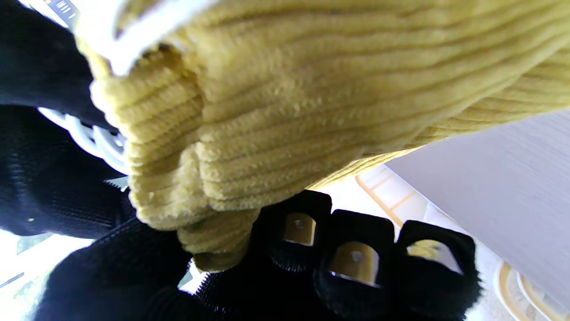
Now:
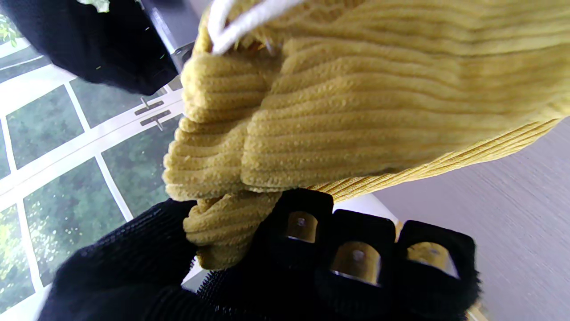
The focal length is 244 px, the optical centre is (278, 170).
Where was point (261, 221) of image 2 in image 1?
moved
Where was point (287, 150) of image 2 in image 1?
moved
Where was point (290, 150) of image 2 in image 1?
moved
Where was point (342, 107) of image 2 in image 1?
moved
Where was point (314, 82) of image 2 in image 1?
moved
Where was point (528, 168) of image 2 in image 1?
out of view
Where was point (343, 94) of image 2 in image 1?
moved
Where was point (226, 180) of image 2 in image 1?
moved
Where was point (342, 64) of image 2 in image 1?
moved
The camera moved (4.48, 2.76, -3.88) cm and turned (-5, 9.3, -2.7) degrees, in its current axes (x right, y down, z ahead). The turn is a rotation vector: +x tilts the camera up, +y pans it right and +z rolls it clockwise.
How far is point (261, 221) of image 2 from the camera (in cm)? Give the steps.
Same point in image 1: it moved, so can't triangulate
Depth by eye: about 9.8 cm
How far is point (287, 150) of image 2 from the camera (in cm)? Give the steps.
Same point in image 1: it moved, so can't triangulate
Depth by eye: about 8.1 cm
